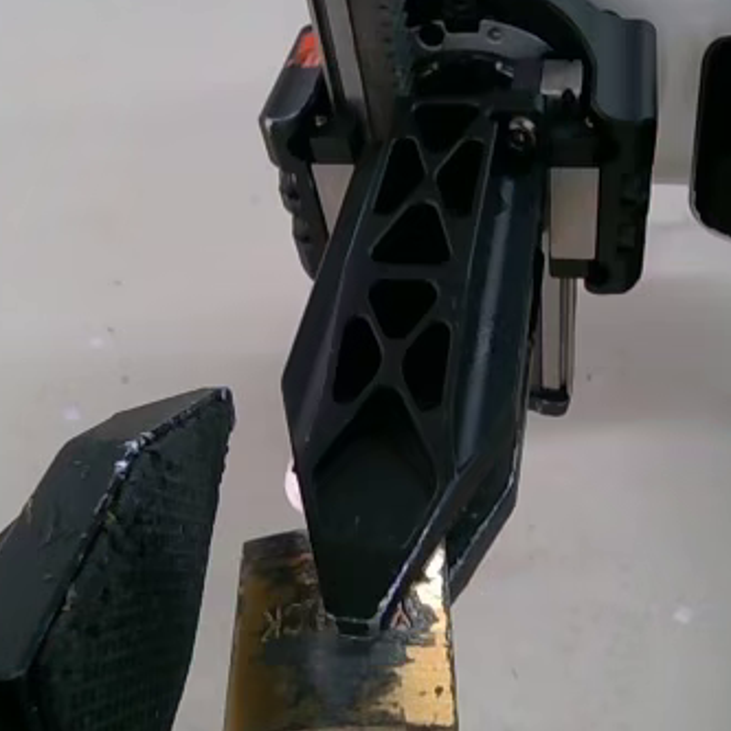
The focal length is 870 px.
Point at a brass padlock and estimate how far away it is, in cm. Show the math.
Location: (319, 694)
Edges: (233, 647), (451, 647)
Size in the image = 451 - 233 = 218 px
True size ≈ 2.4 cm
Distance from the camera = focal length × true size / size in the image = 870 × 2.4 / 218 = 9.6 cm
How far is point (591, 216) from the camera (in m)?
0.137
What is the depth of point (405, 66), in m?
0.125
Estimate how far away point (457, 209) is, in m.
0.116
